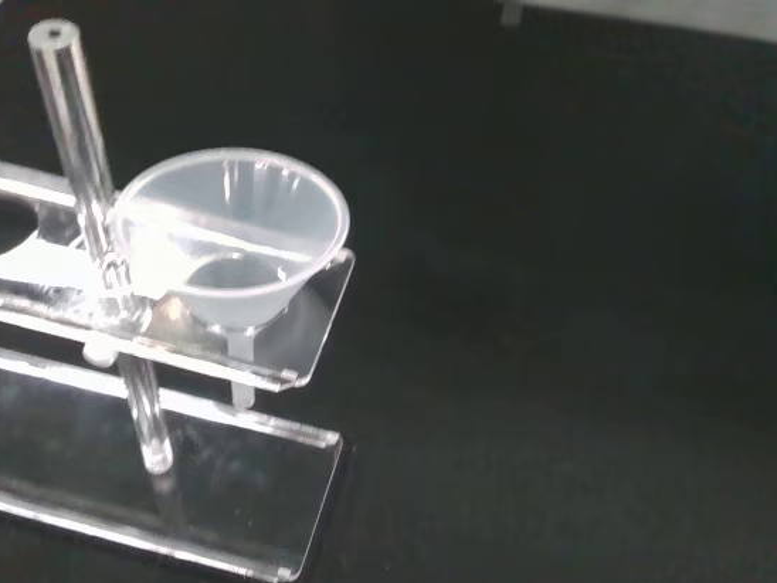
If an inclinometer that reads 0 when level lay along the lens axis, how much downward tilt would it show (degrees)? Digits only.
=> 48
